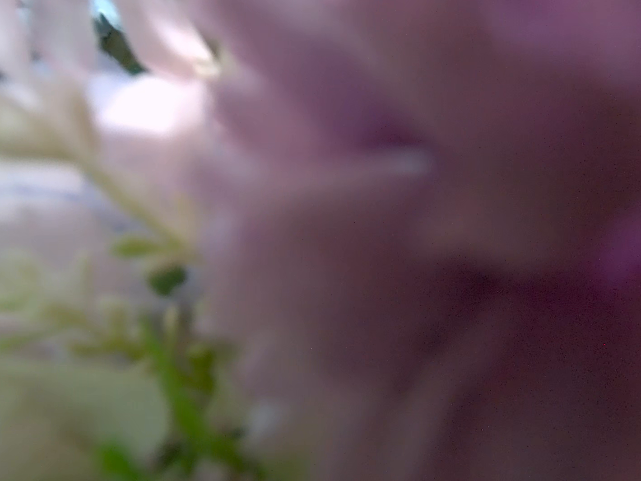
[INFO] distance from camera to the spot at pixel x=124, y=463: 0.062 m
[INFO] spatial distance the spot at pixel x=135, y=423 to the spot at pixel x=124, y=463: 0.007 m
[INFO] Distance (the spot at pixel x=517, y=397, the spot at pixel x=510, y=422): 0.004 m
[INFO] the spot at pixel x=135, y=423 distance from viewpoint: 0.064 m
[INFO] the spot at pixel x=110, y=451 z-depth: 0.063 m
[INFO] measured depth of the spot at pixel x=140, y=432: 0.063 m
